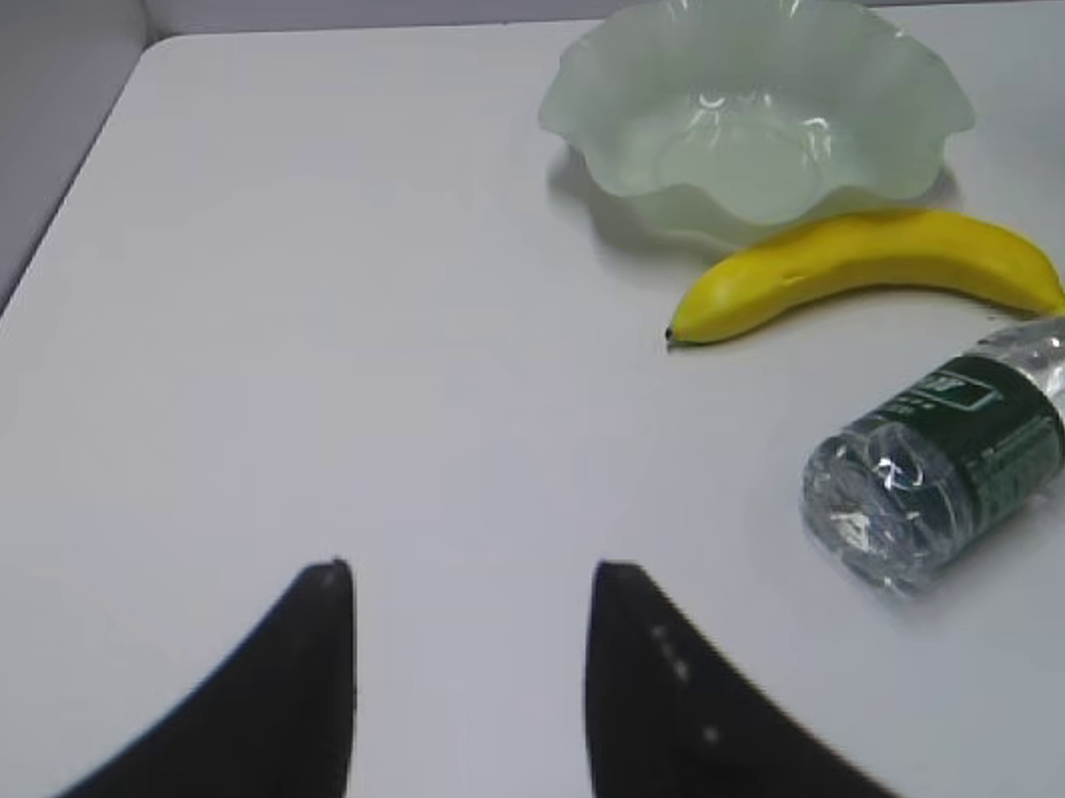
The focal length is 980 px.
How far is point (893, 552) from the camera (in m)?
0.36
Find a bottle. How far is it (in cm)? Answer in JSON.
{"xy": [959, 482], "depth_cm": 34.5}
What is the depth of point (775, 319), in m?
0.48
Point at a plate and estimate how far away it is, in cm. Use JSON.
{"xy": [755, 111], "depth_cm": 59.3}
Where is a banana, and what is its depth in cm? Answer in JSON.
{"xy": [867, 267], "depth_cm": 47.3}
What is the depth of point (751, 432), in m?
0.44
